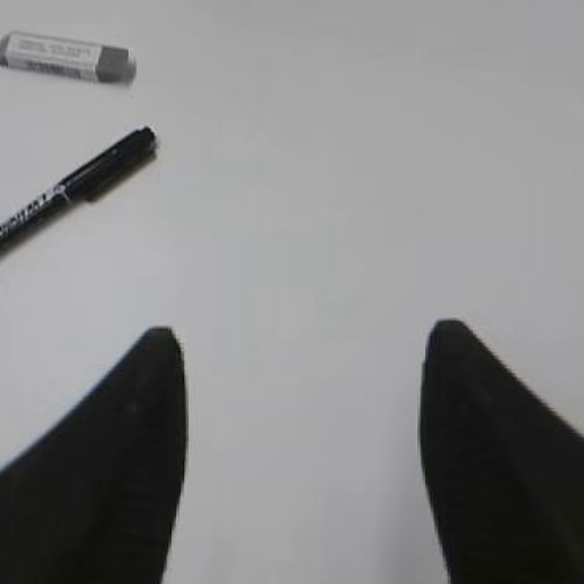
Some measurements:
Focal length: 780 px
remaining TCP advance to the black pen located at x=83, y=186?
A) 8.9 in
B) 5.1 in
C) 3.0 in
D) 15.5 in
A
How far must I push the gripper forward so the fingertips line up with the eraser located at x=72, y=59?
A) 83.3 in
B) 21.4 in
C) 42.3 in
D) 10.9 in
D
Measure the sideways offset of the black pen located at x=83, y=186 from the jaws.
A) left: 3.8 in
B) right: 3.8 in
A
